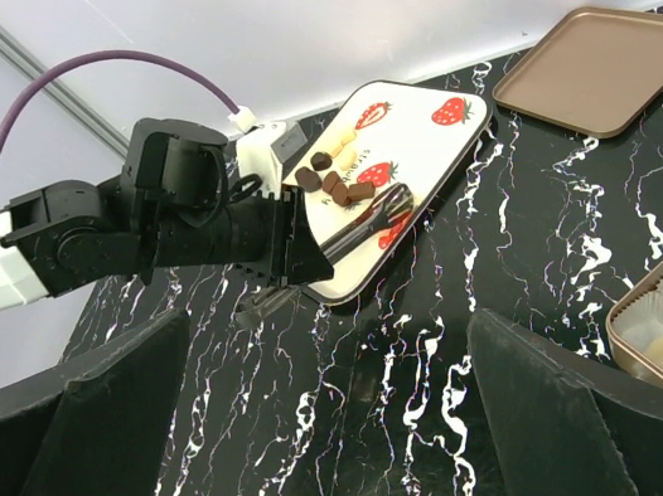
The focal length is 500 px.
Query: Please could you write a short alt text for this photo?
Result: A robot arm works over a strawberry-patterned tray on a black marbled surface.
Query: What is the depth value of the surface at [87, 214]? Use a full sentence.
Result: In this image, the depth of the surface at [87, 214] is roughly 14 inches.
Query: Please report the distance between the lens and the surface at [227, 309]. Use a full sentence.
Result: Judging by eye, the surface at [227, 309] is 28 inches from the camera.
Query: Check whether the tray located at [429, 139] lies at a greater depth than the surface at [562, 256].
Result: Yes.
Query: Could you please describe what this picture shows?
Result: A black robot arm with a gripper reaches over a white tray with strawberry pictures holding small brown and pale yellow pieces, on a black marble-patterned surface with other brown trays or containers at the right.
Query: Which would the camera see as farther away: the surface at [523, 293] or the surface at [572, 419]? Use a full sentence.
Result: Between the surface at [572, 419] and the surface at [523, 293], the one that lies farther from the camera is the surface at [523, 293].
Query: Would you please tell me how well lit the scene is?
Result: Brightly and fairly evenly lit
